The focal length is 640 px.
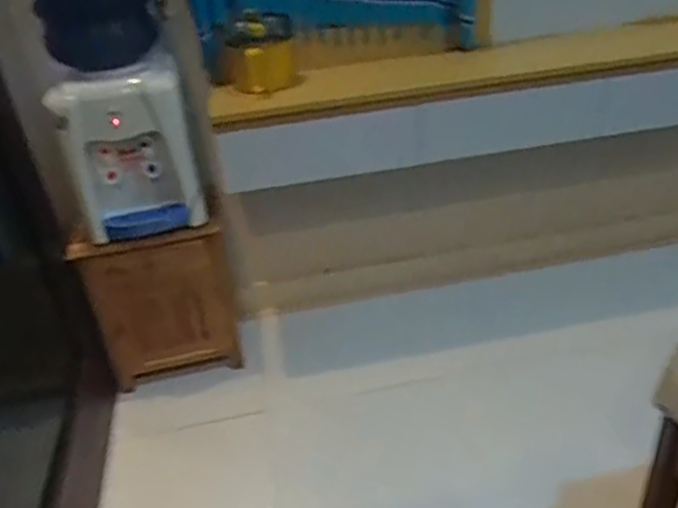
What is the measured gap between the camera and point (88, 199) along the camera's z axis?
1618mm

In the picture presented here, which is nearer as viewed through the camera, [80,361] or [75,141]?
[75,141]

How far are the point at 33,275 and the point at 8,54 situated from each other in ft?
1.896

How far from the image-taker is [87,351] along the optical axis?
172.2cm

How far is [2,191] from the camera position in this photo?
1.522 m

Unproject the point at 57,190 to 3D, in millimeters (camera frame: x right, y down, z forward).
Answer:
(-688, -154, 1571)

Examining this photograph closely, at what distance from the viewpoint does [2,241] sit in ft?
5.216

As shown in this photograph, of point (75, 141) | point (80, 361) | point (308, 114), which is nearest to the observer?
point (75, 141)

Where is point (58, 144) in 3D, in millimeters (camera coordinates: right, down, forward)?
(-668, -261, 1532)

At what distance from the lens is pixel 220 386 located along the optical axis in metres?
1.906

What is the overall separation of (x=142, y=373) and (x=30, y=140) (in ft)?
2.303

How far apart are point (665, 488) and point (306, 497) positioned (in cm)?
78.7

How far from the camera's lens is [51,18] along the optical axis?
1592 millimetres

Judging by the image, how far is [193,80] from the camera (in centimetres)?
181.9

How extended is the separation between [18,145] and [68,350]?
56.7 cm

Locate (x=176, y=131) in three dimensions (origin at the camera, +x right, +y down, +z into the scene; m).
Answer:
(-0.387, -0.291, 1.534)

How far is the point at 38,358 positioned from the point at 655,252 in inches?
80.12

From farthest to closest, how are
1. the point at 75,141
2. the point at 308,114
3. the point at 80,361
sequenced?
1. the point at 308,114
2. the point at 80,361
3. the point at 75,141

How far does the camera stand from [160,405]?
186.7 cm

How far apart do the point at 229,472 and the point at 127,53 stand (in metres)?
1.074

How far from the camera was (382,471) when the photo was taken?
5.251ft

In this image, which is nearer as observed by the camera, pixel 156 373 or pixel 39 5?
pixel 39 5

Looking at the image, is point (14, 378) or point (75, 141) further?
point (14, 378)
